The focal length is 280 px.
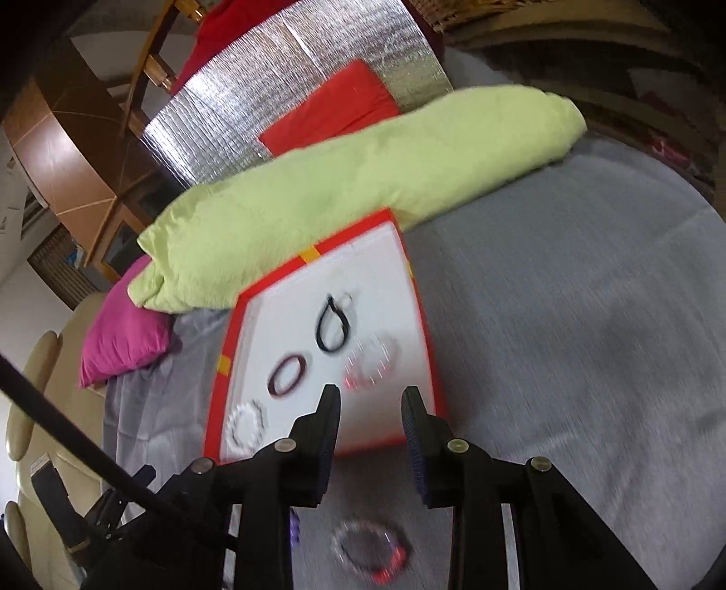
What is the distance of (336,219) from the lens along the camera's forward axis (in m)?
0.346

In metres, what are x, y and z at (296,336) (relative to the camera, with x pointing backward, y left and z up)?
(-0.311, 0.081, -0.019)

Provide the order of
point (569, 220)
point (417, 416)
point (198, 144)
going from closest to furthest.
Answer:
1. point (417, 416)
2. point (569, 220)
3. point (198, 144)

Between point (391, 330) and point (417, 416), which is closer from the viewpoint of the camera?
point (417, 416)

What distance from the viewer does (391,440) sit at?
0.164 metres

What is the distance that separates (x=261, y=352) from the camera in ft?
1.090

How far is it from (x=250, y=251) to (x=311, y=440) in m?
0.358

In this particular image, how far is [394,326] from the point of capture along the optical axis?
244 mm

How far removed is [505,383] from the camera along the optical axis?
0.171m

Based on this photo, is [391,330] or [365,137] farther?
[365,137]

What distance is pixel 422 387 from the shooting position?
19.8cm

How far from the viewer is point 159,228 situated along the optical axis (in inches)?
17.12

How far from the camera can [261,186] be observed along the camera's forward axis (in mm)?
352

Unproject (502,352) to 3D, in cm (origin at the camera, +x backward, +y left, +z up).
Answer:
(-18.6, -9.8, -2.4)

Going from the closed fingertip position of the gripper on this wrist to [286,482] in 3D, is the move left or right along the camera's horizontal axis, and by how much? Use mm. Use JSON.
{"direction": "left", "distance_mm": 25}

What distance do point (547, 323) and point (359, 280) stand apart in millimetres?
201

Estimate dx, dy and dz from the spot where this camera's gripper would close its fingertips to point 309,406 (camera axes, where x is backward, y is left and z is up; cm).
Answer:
(-11.3, 5.5, -4.3)

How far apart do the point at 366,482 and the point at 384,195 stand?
0.989 ft

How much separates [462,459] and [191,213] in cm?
58.3

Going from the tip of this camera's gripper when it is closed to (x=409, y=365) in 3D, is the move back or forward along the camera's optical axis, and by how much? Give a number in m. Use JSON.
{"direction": "forward", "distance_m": 0.086}

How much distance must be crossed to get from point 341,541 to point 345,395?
0.123m

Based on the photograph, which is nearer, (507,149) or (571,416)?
(571,416)

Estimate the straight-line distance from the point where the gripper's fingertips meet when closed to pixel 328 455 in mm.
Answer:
47

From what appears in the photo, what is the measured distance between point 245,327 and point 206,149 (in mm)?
797

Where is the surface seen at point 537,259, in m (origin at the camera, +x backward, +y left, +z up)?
(-0.213, -0.153, 0.054)

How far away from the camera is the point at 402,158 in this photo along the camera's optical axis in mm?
292

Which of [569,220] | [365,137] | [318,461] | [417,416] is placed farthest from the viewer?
[365,137]
